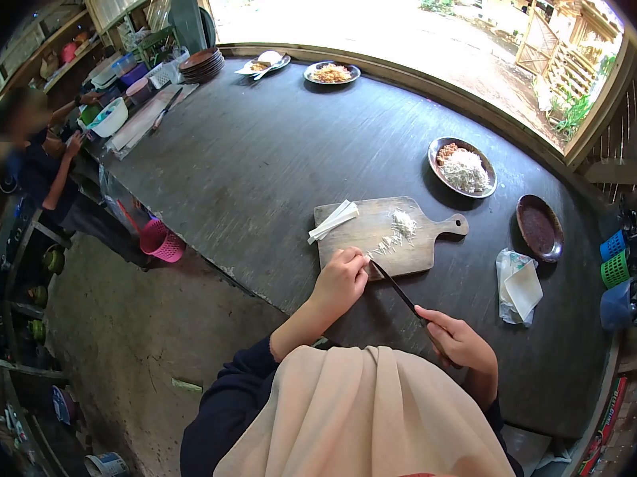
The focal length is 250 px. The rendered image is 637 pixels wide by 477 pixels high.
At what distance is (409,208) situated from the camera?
1.535ft

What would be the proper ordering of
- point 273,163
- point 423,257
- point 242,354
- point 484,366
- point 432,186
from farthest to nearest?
point 273,163 → point 432,186 → point 423,257 → point 242,354 → point 484,366

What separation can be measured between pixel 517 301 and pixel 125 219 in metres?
1.789

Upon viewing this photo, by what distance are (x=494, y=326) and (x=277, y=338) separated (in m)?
0.419

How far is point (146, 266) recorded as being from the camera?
1.471 m

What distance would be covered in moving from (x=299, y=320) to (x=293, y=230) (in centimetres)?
18.4

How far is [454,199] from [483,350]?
0.333 m

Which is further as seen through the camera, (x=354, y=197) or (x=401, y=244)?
(x=354, y=197)

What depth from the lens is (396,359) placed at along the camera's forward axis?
273mm

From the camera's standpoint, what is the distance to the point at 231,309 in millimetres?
1363

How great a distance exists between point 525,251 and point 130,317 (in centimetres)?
214.6

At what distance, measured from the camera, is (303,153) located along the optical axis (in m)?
0.561

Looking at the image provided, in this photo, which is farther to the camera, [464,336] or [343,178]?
[343,178]

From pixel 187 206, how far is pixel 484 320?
700mm

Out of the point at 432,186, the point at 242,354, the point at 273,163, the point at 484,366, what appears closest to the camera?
the point at 484,366

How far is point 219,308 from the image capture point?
1.360 meters

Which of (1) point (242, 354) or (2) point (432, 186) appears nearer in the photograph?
(1) point (242, 354)

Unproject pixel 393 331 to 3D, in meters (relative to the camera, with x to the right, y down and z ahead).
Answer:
(0.131, 0.161, 0.391)

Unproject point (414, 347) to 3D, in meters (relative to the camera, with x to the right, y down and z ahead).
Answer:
(0.169, 0.191, 0.376)

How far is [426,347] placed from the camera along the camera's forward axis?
375mm

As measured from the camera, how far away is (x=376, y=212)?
1.539 feet

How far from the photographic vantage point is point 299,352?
11.06 inches

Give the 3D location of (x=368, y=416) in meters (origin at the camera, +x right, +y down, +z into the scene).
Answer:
(0.046, 0.162, 0.175)
